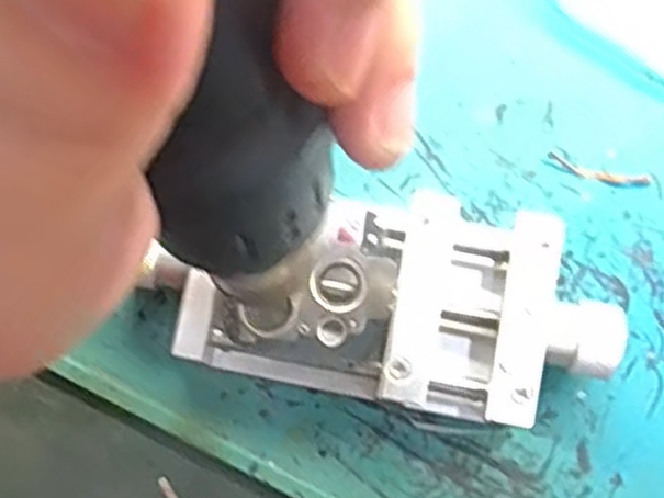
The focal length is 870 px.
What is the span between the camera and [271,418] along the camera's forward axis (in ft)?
0.84

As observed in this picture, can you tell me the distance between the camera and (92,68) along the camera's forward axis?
7.2 cm

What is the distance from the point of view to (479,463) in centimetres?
25.6

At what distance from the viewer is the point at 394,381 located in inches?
9.05

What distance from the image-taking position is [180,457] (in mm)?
258

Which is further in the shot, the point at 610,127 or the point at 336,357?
the point at 610,127

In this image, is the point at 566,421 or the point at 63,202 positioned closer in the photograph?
the point at 63,202

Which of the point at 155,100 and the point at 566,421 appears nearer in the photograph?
the point at 155,100

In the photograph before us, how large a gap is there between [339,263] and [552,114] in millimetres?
88

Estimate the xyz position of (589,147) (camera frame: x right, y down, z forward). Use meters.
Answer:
(0.080, -0.032, 0.275)

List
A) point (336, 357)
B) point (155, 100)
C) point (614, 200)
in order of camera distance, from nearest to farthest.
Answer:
1. point (155, 100)
2. point (336, 357)
3. point (614, 200)

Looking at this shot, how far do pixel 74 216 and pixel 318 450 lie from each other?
0.18 m

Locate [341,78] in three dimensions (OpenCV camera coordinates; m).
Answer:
(0.001, -0.022, 0.111)

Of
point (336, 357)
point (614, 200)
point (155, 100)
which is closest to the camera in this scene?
point (155, 100)

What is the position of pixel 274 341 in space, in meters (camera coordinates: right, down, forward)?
(-0.016, 0.025, 0.240)

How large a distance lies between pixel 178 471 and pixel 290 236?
0.413 ft

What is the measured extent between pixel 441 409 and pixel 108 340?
0.329ft

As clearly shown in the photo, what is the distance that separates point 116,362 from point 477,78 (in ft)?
0.47

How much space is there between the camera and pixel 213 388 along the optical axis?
259mm

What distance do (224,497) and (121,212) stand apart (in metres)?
0.17

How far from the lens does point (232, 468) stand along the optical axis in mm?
255

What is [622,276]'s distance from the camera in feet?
0.88

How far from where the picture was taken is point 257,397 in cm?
25.9
